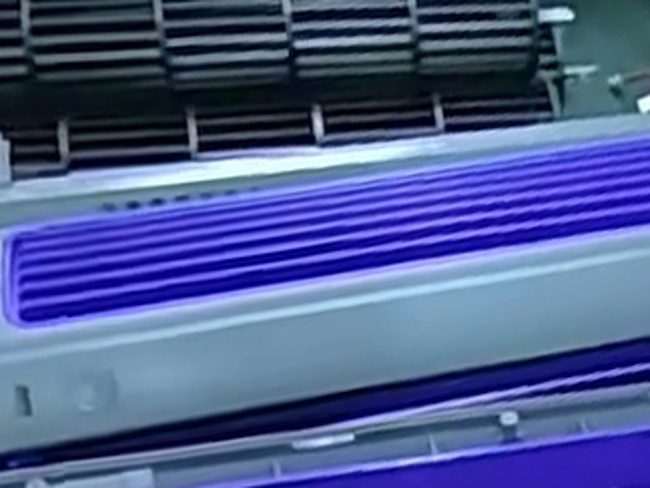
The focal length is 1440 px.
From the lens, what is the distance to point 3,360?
366 millimetres

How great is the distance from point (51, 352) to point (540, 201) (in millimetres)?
153

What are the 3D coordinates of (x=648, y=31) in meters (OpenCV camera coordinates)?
(0.145, -0.096, 0.639)

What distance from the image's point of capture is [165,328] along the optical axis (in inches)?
14.63

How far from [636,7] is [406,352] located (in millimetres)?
328

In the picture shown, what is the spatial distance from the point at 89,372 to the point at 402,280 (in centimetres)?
8.2

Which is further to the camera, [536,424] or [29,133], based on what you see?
[29,133]

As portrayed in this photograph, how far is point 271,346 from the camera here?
1.222 ft

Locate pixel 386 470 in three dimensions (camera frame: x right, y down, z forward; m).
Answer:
(0.015, 0.056, 0.354)

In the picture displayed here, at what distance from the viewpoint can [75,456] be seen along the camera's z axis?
1.188 ft

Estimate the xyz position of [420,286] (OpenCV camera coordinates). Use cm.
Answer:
(2.5, 1.1, 37.8)

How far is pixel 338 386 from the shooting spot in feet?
1.230

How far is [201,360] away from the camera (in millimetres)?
371

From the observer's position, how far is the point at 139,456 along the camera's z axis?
363 millimetres

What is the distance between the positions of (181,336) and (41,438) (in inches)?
1.64

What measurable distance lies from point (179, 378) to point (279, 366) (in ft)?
0.082

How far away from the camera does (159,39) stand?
0.527 metres

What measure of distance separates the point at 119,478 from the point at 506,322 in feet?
0.348

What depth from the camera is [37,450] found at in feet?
1.194
